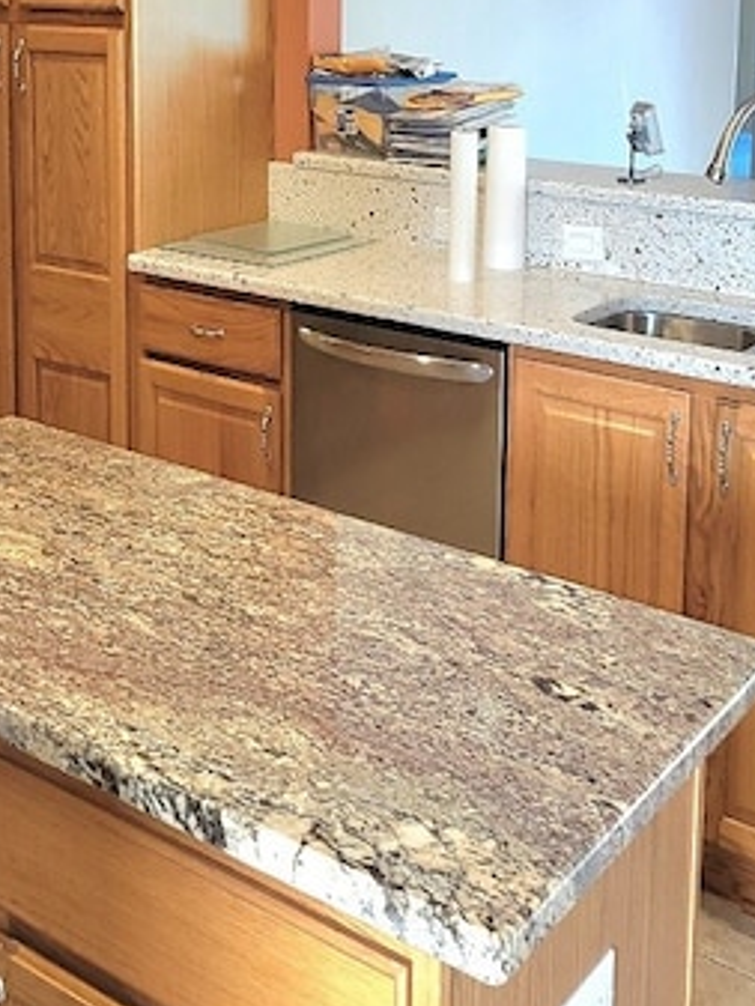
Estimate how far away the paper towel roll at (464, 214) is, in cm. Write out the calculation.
Edge pixels: (466, 128), (462, 283)
Real size ≈ 31.6 cm
Size in the image = √((466 - 462)² + (283 - 128)²) = 155 px
Focal length ≈ 1620 px
Depth = focal length · real size / size in the image = 1620 · 31.6 / 155 = 330.3 cm
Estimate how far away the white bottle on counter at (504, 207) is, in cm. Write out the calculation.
Edge pixels: (506, 124), (504, 272)
Real size ≈ 30.3 cm
Size in the image = √((506 - 504)² + (272 - 124)²) = 148 px
Depth = focal length · real size / size in the image = 1620 · 30.3 / 148 = 331.7 cm
